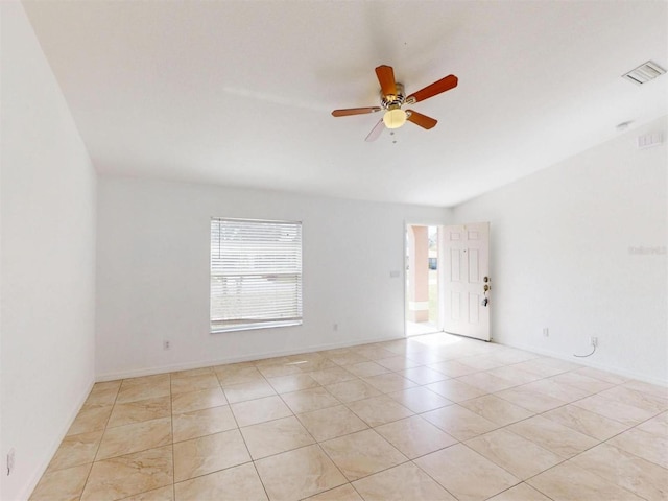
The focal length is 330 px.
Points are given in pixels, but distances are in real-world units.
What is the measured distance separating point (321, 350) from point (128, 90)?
4.01 m

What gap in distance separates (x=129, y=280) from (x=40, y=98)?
7.84 feet

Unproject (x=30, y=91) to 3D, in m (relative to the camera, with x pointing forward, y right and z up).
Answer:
(1.92, -1.77, 0.93)

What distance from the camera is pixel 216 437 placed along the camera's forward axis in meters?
2.62

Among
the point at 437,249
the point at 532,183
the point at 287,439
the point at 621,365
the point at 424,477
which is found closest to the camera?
the point at 424,477

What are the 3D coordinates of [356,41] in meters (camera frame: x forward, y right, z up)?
(2.19, 0.15, 1.39)

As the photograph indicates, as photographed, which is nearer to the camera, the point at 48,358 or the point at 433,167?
the point at 48,358

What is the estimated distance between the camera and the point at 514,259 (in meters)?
5.28

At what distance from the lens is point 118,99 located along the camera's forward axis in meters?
2.57

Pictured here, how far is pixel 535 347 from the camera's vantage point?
494 centimetres

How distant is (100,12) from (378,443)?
3313 millimetres

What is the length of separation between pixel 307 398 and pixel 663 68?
4.37m

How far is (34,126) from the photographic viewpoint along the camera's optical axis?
1999 millimetres

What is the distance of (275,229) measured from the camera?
4.82 metres

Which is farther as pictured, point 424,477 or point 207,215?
point 207,215

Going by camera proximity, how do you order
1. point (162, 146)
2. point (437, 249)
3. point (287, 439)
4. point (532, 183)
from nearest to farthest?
point (287, 439) → point (162, 146) → point (532, 183) → point (437, 249)

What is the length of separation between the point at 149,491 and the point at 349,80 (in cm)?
309

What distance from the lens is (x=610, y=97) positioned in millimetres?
3193

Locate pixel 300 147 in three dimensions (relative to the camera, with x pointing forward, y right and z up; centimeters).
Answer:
(355, -37, 111)

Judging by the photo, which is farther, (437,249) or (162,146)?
(437,249)

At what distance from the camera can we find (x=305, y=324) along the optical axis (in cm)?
497

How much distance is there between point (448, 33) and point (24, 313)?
123 inches

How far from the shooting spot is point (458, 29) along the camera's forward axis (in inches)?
85.9
